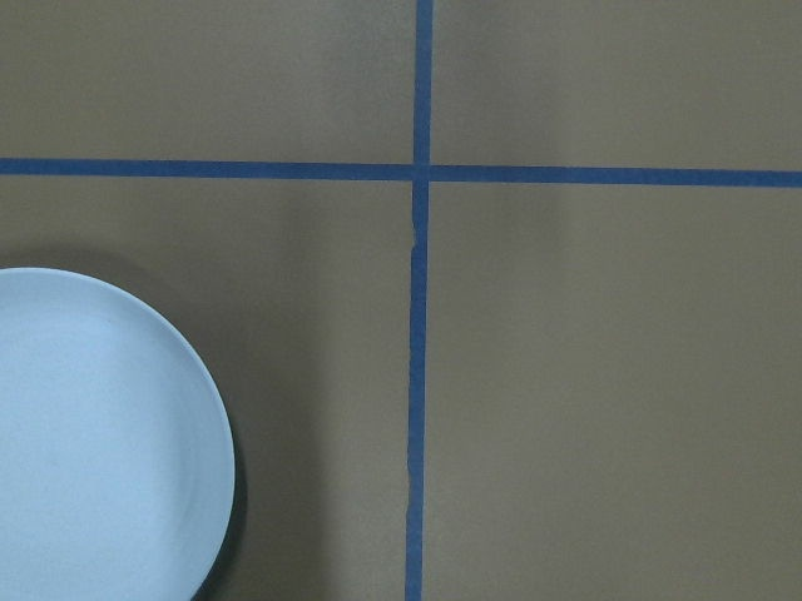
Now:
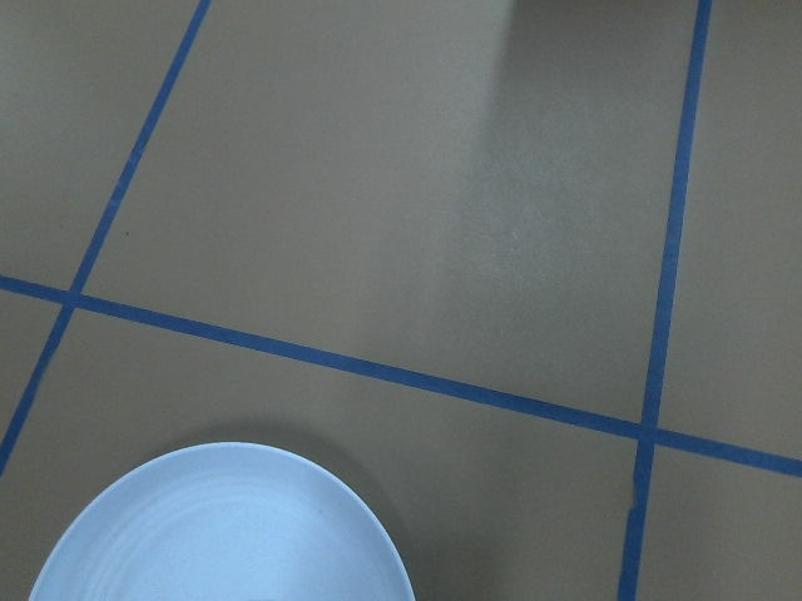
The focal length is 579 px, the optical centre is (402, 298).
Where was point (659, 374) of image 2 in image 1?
[427, 112]
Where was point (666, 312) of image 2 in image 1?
[426, 44]
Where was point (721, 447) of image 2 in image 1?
[491, 171]
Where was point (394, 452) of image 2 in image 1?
[178, 246]
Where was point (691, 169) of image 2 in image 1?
out of view
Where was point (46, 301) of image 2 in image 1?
out of view
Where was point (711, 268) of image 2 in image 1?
out of view
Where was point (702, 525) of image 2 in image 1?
[479, 247]
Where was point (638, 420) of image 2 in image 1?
[410, 161]
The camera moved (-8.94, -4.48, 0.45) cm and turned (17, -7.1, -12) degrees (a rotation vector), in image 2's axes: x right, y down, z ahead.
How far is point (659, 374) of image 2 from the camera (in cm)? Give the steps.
In image 1: (427, 112)
Lens distortion: small
Without the rotation = (427, 112) rotated by (-17, 7.1, 12) degrees = (516, 304)
Shift in x = 516 - 659 = -143 px
Pixels from centre = 516 - 402 = 114 px
Depth = (focal length × move right - pixels from centre × move ahead) / shift = (579 × (-8.94) - 114 × 0.45) / (-143) = (-5176.26 - 51.3) / (-143) = -5227.56 / (-143) = 36.6 cm
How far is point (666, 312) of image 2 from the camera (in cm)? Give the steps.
In image 1: (426, 44)
Lens distortion: small
Without the rotation = (426, 44) rotated by (-17, 7.1, 12) degrees = (526, 244)
Shift in x = 526 - 666 = -140 px
Pixels from centre = 526 - 402 = 124 px
Depth = (focal length × move right - pixels from centre × move ahead) / shift = (579 × (-8.94) - 124 × 0.45) / (-140) = (-5176.26 - 55.8) / (-140) = -5232.06 / (-140) = 37.4 cm
